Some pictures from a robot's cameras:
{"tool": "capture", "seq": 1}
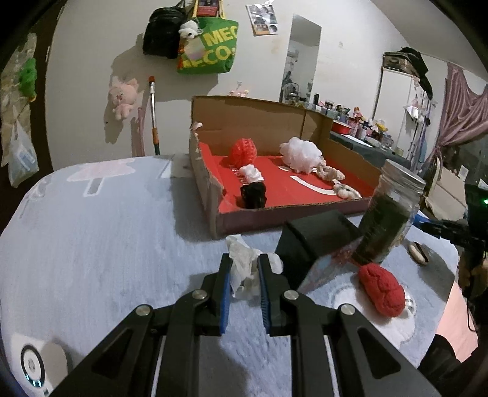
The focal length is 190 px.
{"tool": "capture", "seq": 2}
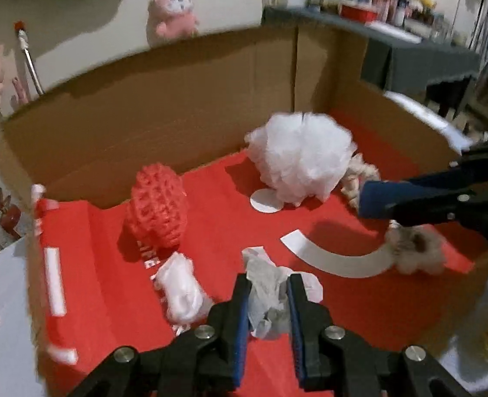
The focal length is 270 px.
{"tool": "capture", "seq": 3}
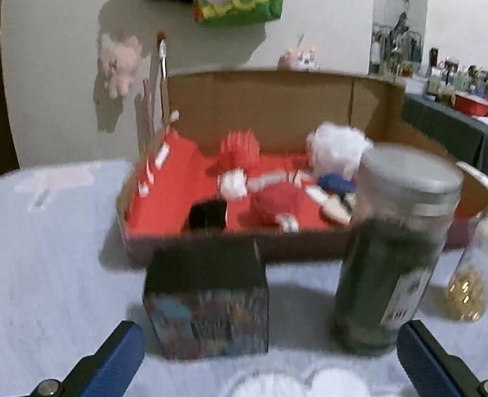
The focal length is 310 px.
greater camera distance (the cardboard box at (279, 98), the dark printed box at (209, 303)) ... cardboard box
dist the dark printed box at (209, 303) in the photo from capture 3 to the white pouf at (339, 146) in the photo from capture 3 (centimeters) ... 30
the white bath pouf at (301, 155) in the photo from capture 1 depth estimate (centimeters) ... 37
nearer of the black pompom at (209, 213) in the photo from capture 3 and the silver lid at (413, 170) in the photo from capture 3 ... silver lid
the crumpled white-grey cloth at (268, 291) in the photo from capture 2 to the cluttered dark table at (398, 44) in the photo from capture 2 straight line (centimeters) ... 86
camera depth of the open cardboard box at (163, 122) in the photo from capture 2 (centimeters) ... 23
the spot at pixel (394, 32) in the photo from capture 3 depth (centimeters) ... 353
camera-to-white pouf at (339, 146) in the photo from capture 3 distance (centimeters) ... 38
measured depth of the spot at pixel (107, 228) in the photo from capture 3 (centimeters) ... 31
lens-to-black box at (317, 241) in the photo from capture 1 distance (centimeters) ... 13
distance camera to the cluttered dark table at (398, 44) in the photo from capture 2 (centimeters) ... 62
